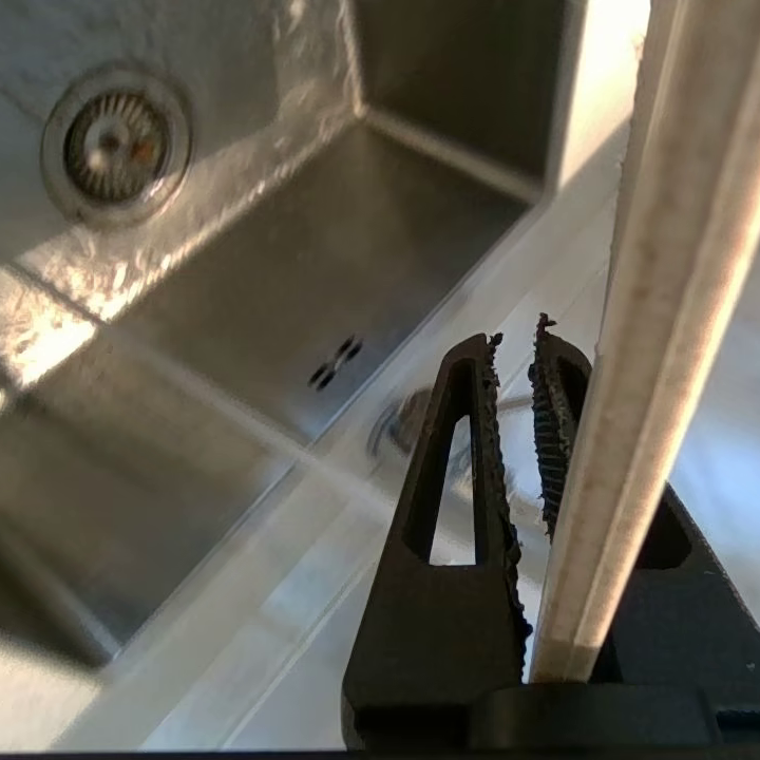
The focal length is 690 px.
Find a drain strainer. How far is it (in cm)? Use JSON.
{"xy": [115, 135], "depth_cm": 46.5}
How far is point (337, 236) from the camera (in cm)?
58.5
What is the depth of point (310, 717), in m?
0.48
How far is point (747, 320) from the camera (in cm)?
68.5
